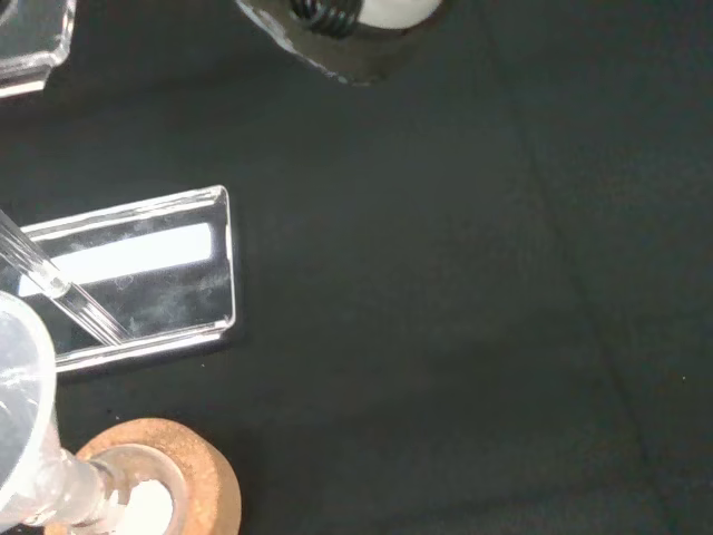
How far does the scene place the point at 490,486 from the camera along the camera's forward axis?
1.005ft

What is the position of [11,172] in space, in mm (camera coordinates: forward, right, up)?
(459, -232, 64)

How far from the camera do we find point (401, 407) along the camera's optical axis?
1.088 ft

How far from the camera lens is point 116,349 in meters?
0.373

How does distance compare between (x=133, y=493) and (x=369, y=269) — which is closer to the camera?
(x=133, y=493)

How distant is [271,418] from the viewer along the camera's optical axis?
340mm

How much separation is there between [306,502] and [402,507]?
0.146 feet

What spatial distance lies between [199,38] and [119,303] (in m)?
0.218

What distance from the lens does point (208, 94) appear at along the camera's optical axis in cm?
46.7

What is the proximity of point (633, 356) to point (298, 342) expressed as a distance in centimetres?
16.6

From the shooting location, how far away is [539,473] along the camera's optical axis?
12.03 inches

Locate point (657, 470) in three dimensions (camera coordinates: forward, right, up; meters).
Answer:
(0.298, 0.129, -0.088)

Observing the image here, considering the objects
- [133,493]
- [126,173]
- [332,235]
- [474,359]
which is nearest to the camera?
[133,493]

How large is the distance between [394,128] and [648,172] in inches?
5.86

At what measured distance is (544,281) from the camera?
1.161 ft

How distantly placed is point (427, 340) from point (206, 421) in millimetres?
119

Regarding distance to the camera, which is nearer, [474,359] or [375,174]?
[474,359]

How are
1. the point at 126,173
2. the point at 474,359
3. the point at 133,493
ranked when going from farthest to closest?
the point at 126,173 → the point at 474,359 → the point at 133,493

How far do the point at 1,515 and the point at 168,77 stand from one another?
1.193ft

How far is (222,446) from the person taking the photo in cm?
33.7

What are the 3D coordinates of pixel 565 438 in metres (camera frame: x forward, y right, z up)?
(0.311, 0.093, -0.077)

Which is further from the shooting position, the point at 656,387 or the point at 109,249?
the point at 109,249

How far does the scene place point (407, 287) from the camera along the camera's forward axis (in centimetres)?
36.5
